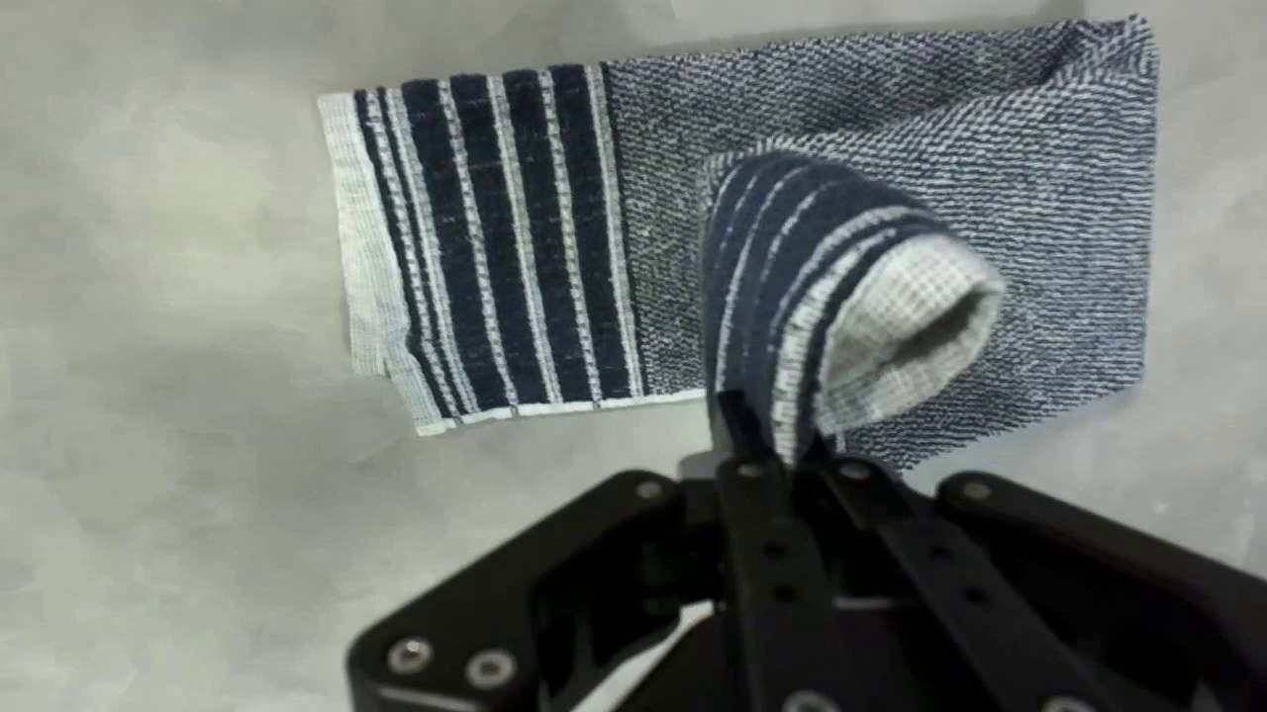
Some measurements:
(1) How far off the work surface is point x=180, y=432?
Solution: Point x=180, y=432 is 0.0 cm above the work surface.
